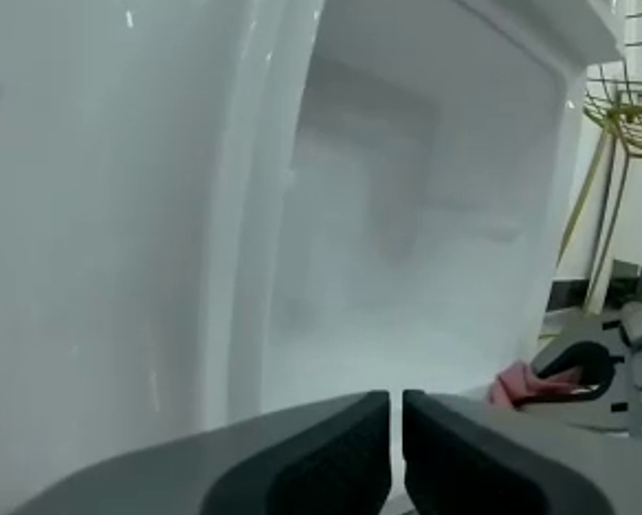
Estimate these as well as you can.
| depth of point (357,447) | 9 centimetres |
| real distance the cloth @ (522,384) to point (357,447) | 22 centimetres |
| point (216,60) → point (530,119) length | 28 centimetres |
| point (216,60) or the cloth @ (522,384) farther away | The cloth @ (522,384) |
| less depth (point (500,487) vs point (530,119)) | Point (500,487) |
| true distance point (355,276) to point (388,190) | 11 centimetres |
| distance point (500,487) to point (124,148) | 13 centimetres |
| camera depth of point (355,276) | 38 centimetres |
